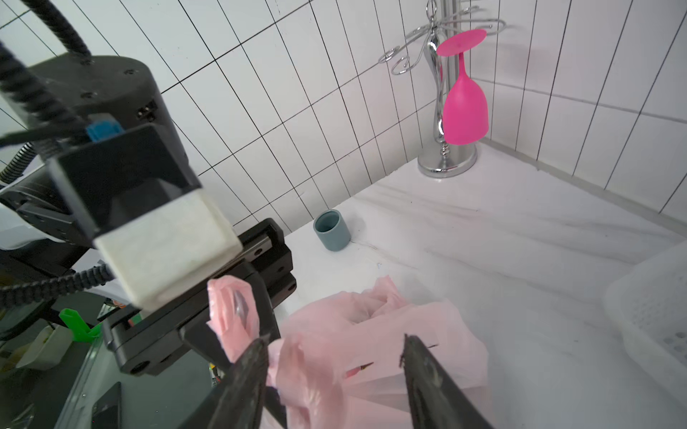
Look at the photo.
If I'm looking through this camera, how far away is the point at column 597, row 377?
Its depth is about 307 mm.
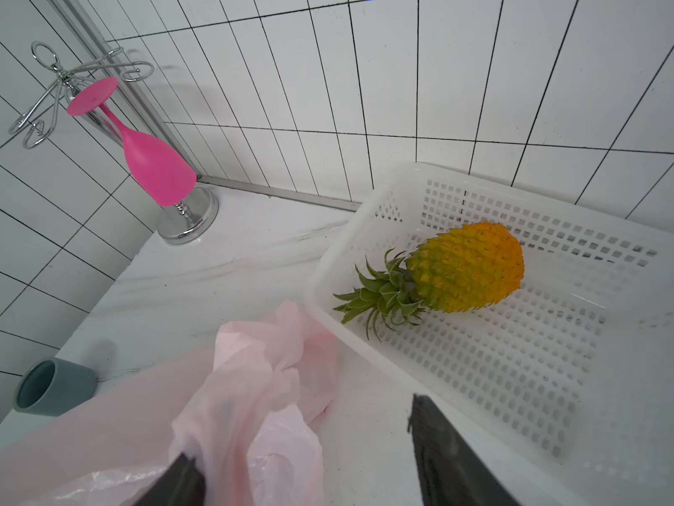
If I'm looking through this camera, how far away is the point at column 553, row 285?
Its depth is about 401 mm.
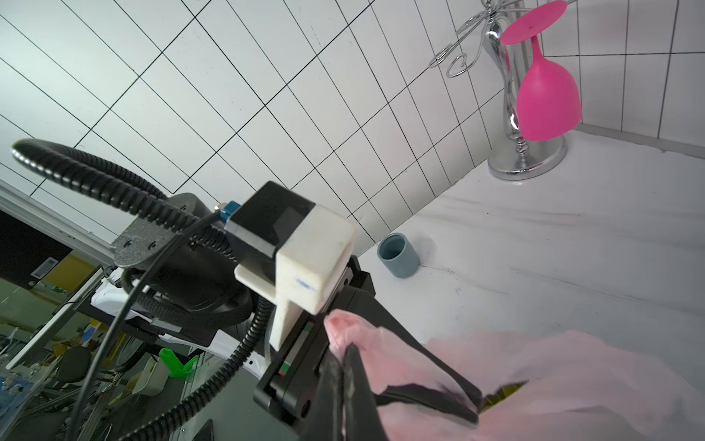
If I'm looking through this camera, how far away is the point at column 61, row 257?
Its depth is about 611 mm.
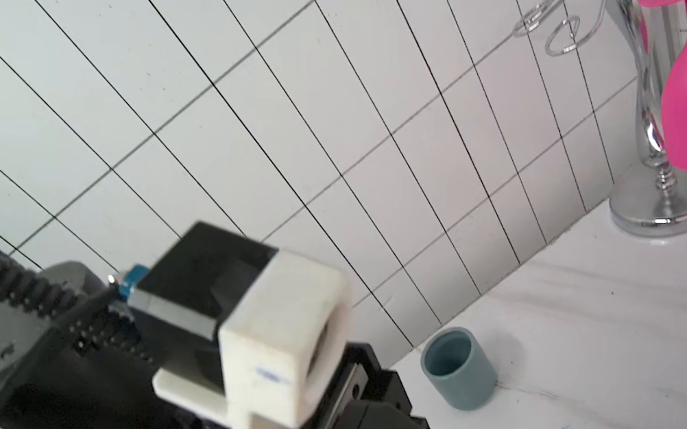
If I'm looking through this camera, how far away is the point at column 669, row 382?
Its depth is about 427 mm.
